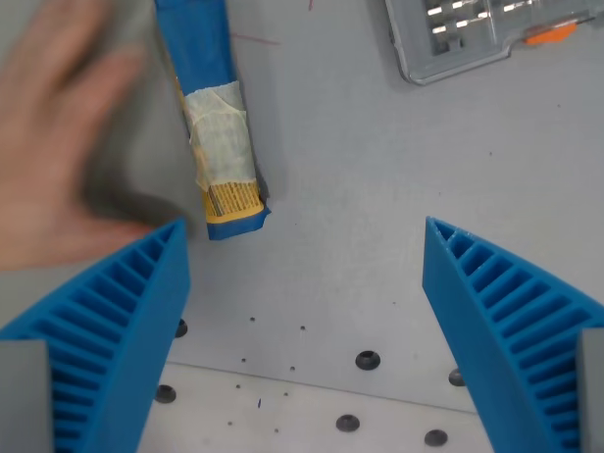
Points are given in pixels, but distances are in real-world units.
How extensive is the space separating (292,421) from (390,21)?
0.30 metres

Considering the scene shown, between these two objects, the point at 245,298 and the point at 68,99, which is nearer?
the point at 68,99

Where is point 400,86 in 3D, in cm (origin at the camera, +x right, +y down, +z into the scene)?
(5.7, -8.2, 34.7)

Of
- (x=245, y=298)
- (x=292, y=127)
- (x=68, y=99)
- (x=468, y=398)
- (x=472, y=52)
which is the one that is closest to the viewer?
(x=68, y=99)

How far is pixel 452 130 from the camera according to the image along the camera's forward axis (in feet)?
1.18

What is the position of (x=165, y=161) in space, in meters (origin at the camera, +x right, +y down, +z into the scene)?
(-0.084, -0.040, 0.364)

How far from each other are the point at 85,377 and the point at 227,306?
0.31 metres

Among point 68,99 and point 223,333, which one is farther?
point 223,333

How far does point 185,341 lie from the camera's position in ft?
1.38

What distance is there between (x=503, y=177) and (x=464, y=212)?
32 mm

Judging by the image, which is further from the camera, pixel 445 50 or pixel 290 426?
pixel 290 426

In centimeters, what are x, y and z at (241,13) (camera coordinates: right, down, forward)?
(-3.3, -11.7, 32.8)

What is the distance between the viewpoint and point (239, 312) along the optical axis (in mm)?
412

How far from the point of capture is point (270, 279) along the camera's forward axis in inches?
15.79

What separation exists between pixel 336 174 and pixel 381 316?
111mm

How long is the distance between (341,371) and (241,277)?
0.10m

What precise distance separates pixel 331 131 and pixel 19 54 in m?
0.17

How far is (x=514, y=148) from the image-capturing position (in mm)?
363

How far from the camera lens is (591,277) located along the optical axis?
402 millimetres

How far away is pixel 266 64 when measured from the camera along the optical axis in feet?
1.12

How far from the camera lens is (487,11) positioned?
31.5cm

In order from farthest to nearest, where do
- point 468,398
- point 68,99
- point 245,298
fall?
point 468,398, point 245,298, point 68,99

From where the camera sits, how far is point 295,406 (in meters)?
0.45
